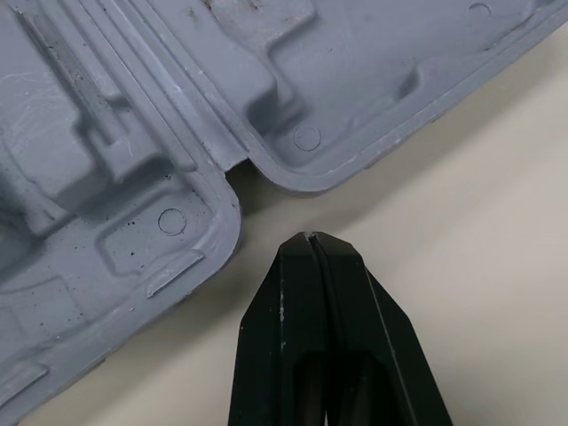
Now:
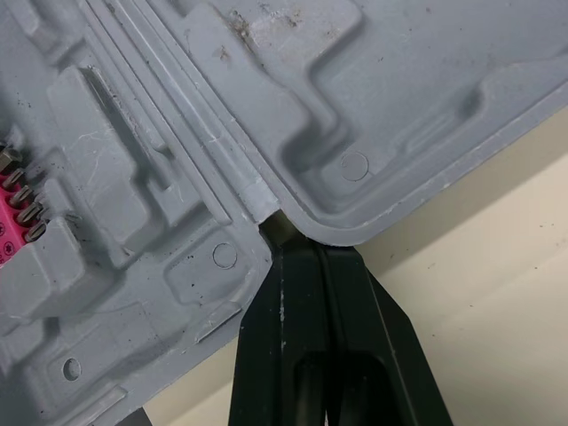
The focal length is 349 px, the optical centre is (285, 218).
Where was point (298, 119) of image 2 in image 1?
moved
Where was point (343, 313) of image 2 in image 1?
on the gripper
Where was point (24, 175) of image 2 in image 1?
out of view
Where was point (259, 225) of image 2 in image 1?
moved
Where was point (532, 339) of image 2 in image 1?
out of view
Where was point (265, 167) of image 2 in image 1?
moved
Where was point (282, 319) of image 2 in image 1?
on the gripper
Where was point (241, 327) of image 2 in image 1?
on the gripper
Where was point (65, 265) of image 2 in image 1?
out of view
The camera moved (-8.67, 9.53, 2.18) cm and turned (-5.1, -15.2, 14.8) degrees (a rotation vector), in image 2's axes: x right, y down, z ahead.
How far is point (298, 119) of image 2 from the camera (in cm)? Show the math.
Match in image 1: it moved, so can't triangulate
Estimated depth ≈ 8.6 cm
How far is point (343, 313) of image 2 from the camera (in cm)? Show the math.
Match in image 1: it moves with the camera, so can't triangulate
Estimated depth ≈ 6.4 cm
